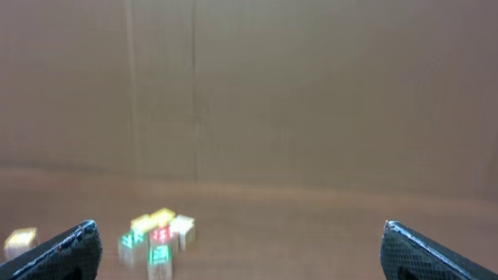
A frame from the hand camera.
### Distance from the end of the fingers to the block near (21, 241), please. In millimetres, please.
445

